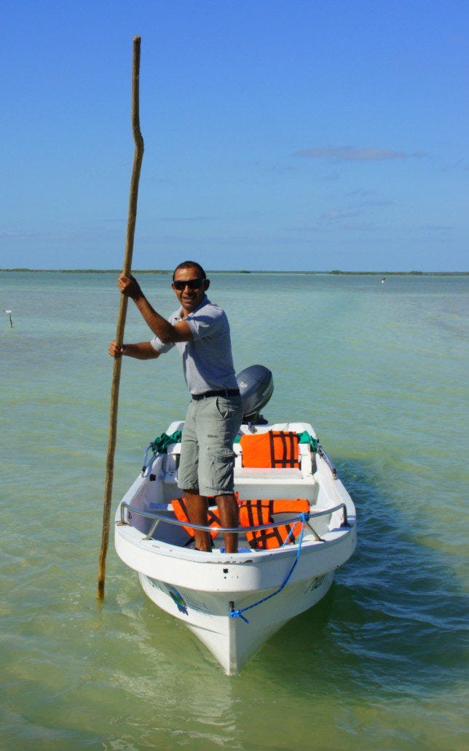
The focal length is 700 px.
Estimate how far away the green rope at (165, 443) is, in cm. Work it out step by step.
Opposite edges: (152, 451), (181, 430)
Real size ≈ 36.5 cm
Size in pixels = √((181 - 152)² + (451 - 430)²) = 36 px
Distance = focal length × real size / size in pixels = 700 × 36.5 / 36 = 709.7 cm
